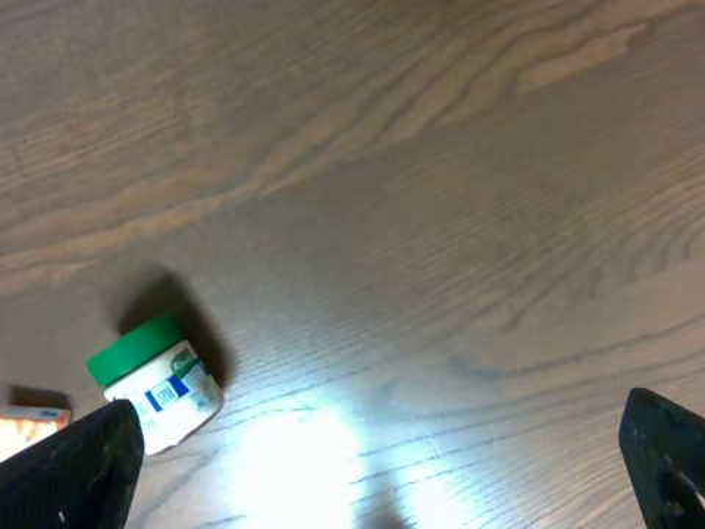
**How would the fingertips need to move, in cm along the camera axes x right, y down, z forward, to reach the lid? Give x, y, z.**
-15.7, 1.9, 24.4

